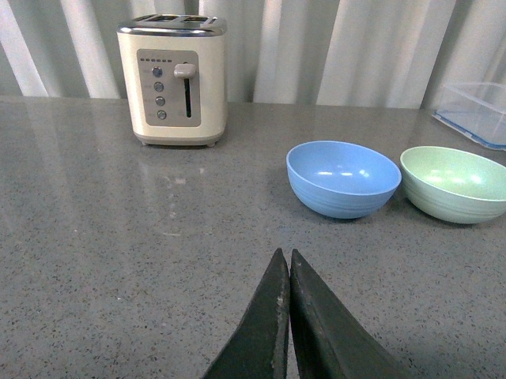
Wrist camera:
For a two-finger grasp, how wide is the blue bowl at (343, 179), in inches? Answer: Around 4.5 in
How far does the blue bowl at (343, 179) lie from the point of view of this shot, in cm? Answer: Around 42.5 cm
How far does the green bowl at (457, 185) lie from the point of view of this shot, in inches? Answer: Around 16.8 in
